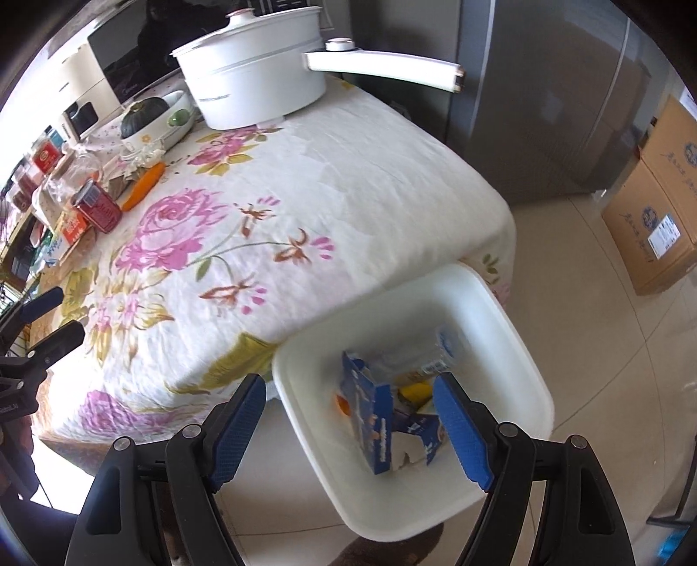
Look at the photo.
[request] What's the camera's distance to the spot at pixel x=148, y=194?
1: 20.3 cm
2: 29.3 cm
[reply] 2
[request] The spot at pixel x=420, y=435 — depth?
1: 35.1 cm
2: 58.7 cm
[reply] 1
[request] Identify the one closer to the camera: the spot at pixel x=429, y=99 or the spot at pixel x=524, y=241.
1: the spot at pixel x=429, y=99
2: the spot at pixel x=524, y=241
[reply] 1
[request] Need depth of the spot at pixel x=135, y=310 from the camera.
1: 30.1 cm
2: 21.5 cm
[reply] 2
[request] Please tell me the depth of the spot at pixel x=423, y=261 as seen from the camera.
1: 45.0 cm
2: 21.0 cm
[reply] 2
